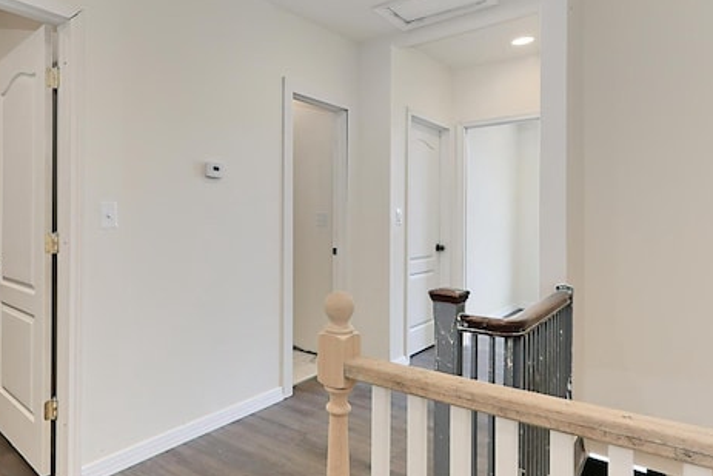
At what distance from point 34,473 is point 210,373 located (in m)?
0.91

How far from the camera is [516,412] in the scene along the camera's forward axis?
101cm

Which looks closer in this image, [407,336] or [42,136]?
[42,136]

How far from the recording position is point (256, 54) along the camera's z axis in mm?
2884

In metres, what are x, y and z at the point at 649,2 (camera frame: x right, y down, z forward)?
(1.56, -1.28, 2.79)

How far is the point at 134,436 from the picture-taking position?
2271mm

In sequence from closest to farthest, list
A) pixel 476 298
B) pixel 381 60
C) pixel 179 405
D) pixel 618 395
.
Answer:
pixel 179 405 < pixel 618 395 < pixel 381 60 < pixel 476 298

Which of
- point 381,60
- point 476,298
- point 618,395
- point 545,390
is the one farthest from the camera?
point 476,298

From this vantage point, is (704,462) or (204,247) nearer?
(704,462)

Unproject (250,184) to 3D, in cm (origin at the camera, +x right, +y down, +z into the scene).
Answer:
(-65, -33, 288)

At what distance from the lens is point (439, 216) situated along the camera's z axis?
4640 millimetres

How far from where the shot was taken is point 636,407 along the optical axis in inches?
114

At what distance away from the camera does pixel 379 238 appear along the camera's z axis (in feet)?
11.9

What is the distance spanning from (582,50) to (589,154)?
0.59 meters

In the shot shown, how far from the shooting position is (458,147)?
4.55 metres

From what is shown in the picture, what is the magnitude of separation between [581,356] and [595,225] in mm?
750

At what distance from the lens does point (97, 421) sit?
211cm

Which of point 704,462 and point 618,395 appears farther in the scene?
point 618,395

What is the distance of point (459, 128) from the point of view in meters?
4.56

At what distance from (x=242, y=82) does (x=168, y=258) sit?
1.13 metres

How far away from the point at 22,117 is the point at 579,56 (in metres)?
2.91

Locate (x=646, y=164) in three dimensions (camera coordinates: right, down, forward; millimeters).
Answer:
(1552, -406, 2829)

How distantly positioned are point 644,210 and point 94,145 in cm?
284
